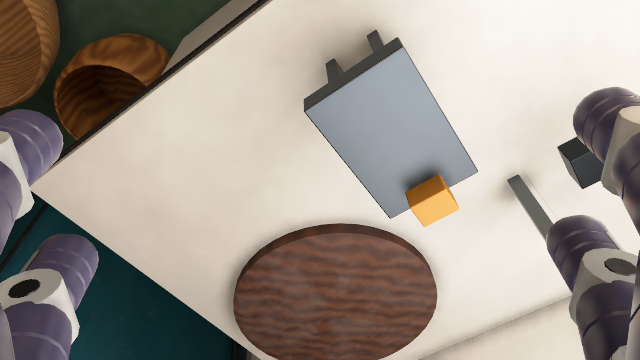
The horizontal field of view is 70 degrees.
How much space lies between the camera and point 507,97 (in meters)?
0.76

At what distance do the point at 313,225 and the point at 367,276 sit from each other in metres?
0.16

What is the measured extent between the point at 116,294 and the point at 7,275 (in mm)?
396

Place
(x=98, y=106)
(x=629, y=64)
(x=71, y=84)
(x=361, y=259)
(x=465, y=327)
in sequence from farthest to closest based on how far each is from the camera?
(x=98, y=106) → (x=71, y=84) → (x=465, y=327) → (x=361, y=259) → (x=629, y=64)

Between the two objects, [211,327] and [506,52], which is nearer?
[506,52]

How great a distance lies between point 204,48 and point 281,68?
12.2 centimetres

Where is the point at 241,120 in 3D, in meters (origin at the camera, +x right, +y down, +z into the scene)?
(-0.129, -0.098, 0.758)

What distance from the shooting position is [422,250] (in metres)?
0.95

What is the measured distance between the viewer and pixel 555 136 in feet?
2.63

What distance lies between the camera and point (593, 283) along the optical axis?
171mm

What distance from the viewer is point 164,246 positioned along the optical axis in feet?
2.98

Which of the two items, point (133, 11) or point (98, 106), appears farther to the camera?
point (98, 106)

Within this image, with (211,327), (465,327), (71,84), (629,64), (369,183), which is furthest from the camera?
(211,327)

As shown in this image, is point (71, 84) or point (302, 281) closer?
point (302, 281)

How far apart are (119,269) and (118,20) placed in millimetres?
931

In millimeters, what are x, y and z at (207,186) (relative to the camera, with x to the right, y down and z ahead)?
(-203, 12, 831)

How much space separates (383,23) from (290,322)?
0.65m

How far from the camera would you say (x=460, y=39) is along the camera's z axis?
0.70 metres

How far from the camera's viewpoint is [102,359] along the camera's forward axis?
1550mm

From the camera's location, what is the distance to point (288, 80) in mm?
722

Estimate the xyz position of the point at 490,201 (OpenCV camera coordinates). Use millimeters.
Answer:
(326, 41, 881)

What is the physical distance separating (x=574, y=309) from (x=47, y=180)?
2.799 feet

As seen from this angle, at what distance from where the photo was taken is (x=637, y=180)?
12.7 centimetres
